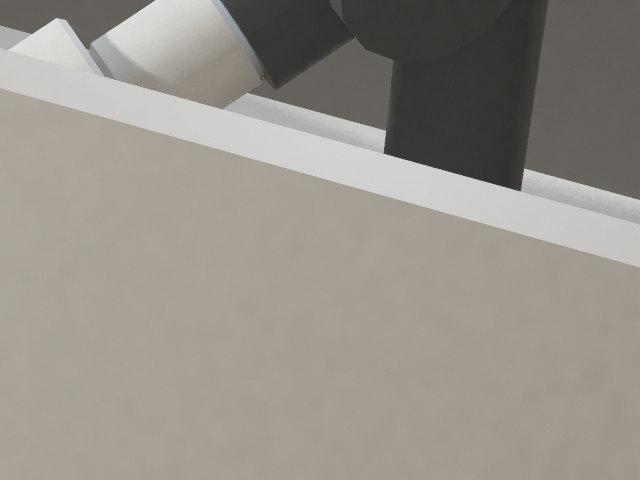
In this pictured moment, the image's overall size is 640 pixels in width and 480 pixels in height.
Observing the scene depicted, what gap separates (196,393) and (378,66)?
2852 millimetres

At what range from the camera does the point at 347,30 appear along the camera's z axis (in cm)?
87.0

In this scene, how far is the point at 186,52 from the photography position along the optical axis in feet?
2.81

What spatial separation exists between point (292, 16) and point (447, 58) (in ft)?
0.24

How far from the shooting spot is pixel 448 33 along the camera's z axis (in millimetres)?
871

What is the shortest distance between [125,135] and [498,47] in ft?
0.93

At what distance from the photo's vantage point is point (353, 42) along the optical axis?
3.56 m

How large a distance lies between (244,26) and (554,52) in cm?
278.1

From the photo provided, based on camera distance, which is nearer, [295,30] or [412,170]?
[412,170]

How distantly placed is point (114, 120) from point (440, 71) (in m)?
0.28

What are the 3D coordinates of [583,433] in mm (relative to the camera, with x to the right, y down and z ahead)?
(71, 52, 635)

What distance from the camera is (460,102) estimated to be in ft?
2.98

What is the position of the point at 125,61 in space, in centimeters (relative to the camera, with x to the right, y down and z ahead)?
(-7.1, -6.5, 85.6)

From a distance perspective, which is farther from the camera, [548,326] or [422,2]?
[422,2]

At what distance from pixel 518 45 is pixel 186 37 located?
131 millimetres

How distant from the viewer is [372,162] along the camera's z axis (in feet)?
2.08

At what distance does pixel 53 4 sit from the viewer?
11.731 ft

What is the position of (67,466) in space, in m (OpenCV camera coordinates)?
(-0.076, 0.068, 0.709)

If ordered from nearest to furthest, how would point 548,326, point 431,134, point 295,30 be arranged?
point 548,326
point 295,30
point 431,134

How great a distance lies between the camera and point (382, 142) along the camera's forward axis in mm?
1637

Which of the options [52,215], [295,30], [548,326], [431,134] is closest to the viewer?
[548,326]

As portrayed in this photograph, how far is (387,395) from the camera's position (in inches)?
25.70
